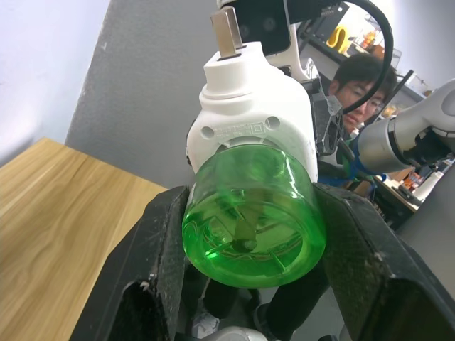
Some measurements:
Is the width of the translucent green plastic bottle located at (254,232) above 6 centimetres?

no

